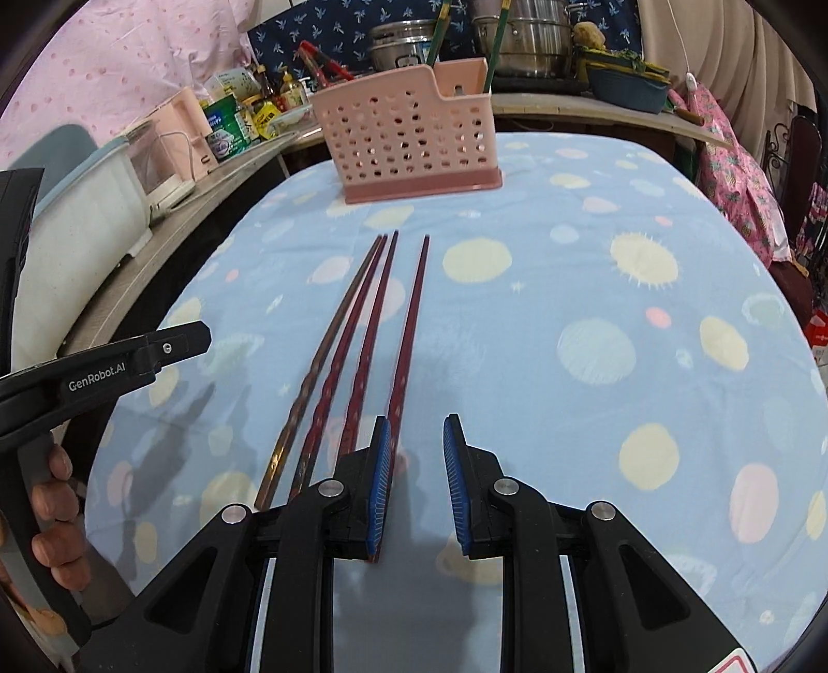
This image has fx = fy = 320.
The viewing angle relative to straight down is 42°.
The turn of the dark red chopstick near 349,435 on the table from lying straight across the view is 83°.
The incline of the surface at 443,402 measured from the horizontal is 0°.
